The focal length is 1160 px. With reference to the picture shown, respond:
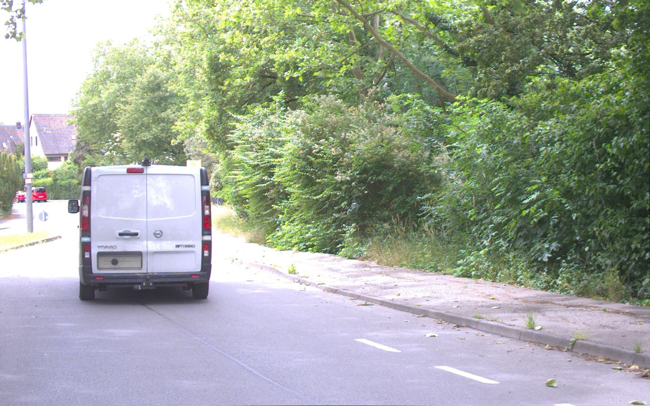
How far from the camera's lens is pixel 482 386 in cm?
924

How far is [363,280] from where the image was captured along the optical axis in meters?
19.0

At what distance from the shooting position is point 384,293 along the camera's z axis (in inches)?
668

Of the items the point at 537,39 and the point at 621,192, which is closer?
the point at 621,192

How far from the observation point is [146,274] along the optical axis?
15539 millimetres

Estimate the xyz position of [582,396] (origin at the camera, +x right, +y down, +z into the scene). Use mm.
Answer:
(1965, 1481, 8771)

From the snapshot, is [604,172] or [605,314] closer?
[605,314]

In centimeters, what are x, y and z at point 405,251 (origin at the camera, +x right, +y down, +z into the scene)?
(158, 99, 2207)

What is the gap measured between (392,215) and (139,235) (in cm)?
994

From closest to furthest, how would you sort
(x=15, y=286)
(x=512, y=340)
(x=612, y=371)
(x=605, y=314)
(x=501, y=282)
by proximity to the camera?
1. (x=612, y=371)
2. (x=512, y=340)
3. (x=605, y=314)
4. (x=501, y=282)
5. (x=15, y=286)

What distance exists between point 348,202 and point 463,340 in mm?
13696

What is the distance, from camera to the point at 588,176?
51.7 ft

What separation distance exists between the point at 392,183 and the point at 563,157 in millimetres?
9205

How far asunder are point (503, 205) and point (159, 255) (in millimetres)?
6615

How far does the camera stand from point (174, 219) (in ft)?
51.3

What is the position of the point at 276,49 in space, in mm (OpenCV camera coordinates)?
(-1431, -4593, 35846)

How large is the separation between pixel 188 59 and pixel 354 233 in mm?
17470

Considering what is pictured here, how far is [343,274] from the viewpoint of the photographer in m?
20.1

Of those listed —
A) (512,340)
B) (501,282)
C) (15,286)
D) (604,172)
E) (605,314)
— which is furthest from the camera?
(15,286)

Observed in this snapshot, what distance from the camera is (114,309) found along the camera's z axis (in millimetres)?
15403

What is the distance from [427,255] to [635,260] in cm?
671

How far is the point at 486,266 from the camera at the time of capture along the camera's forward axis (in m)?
18.1

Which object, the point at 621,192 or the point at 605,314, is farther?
the point at 621,192
